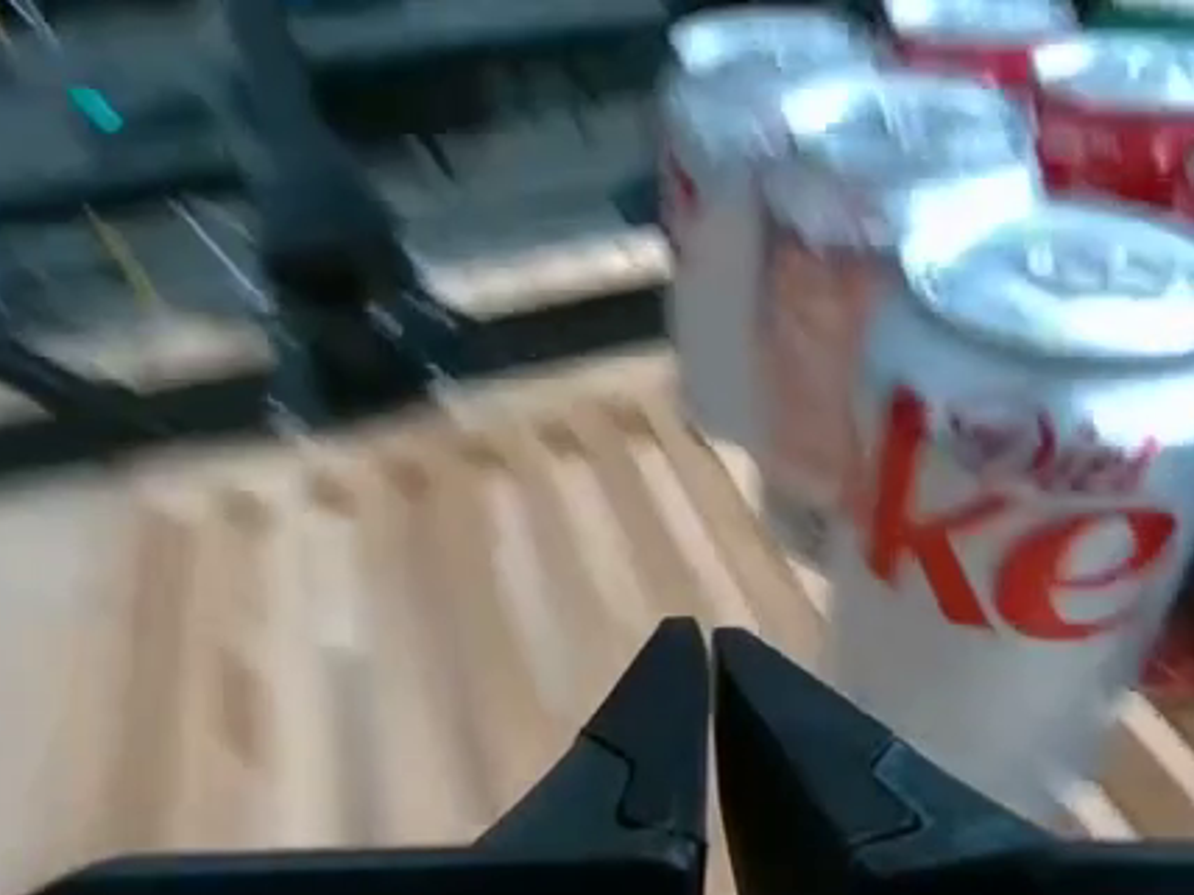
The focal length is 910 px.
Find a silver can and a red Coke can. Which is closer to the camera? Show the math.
Silver can: at (1055, 405), depth ≈ 13.1 cm
Red Coke can: at (1136, 93), depth ≈ 20.6 cm
Depths: 13.1 < 20.6
Closer: silver can
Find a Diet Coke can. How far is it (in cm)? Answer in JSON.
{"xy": [908, 163], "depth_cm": 18.3}
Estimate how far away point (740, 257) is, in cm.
25.5
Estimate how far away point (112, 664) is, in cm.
25.2
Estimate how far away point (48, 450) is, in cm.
60.3
